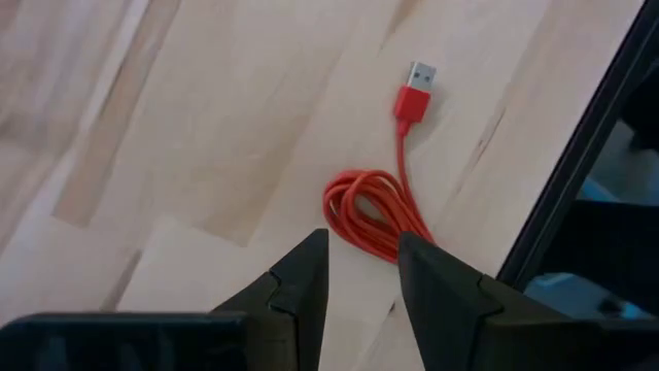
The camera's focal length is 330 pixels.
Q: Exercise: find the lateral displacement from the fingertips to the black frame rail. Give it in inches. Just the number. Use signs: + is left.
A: -5.5
